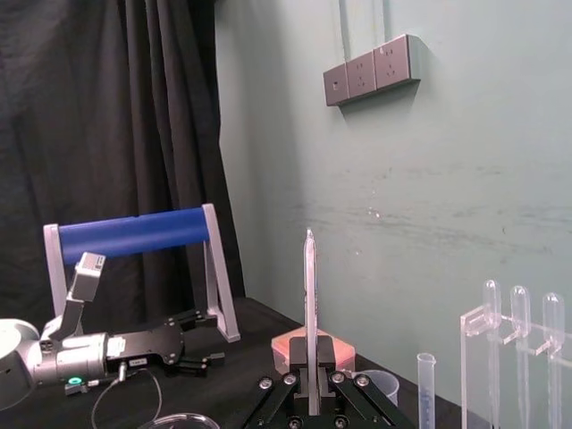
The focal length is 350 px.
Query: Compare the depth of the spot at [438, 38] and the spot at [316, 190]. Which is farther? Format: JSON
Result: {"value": "spot at [316, 190]"}
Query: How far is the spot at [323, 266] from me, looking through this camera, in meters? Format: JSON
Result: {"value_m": 1.116}
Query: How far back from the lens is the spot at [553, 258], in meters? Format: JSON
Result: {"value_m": 0.576}
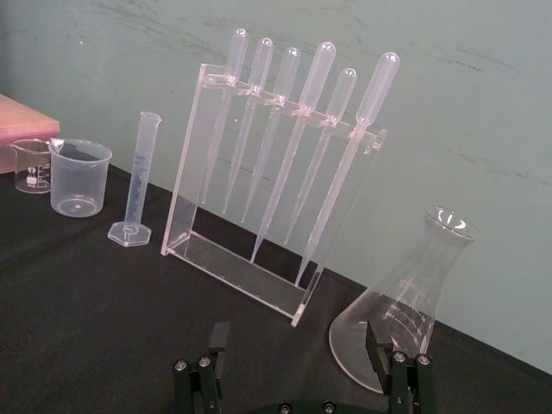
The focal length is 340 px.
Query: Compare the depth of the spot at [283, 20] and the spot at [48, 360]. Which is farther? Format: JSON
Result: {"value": "spot at [283, 20]"}
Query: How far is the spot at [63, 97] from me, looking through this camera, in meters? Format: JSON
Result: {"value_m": 0.814}
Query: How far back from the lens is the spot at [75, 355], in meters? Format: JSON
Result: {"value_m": 0.230}
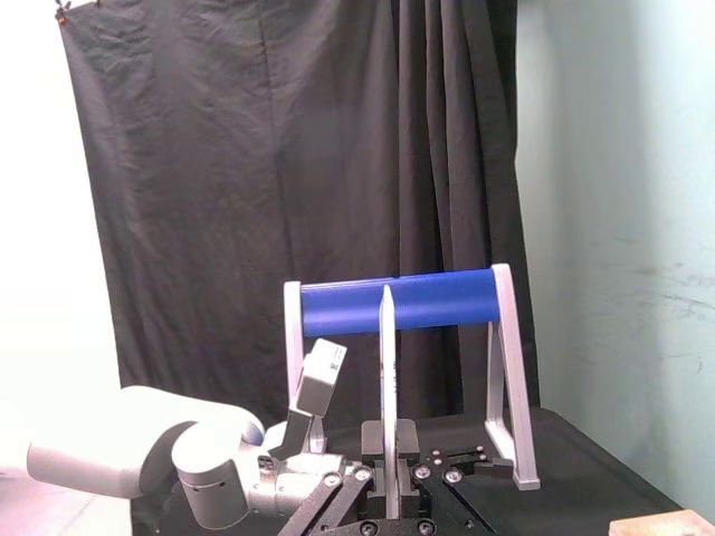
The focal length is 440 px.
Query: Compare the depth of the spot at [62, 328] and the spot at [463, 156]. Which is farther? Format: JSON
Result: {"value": "spot at [62, 328]"}
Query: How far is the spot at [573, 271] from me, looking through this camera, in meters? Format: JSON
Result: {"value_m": 1.132}
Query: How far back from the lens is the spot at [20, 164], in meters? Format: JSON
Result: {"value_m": 1.535}
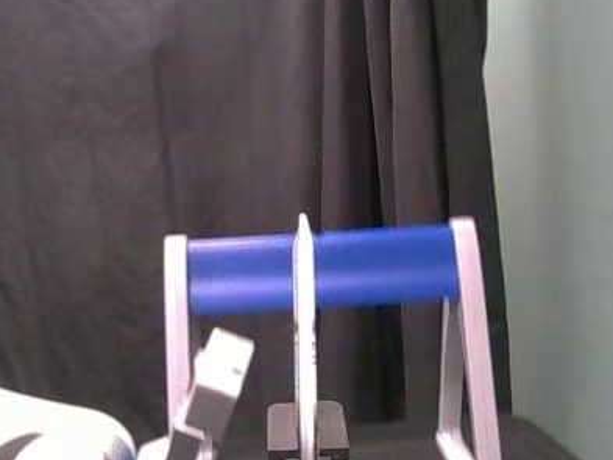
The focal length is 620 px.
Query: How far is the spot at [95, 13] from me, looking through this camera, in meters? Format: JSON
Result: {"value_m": 1.290}
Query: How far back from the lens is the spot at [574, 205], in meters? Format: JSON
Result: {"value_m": 1.126}
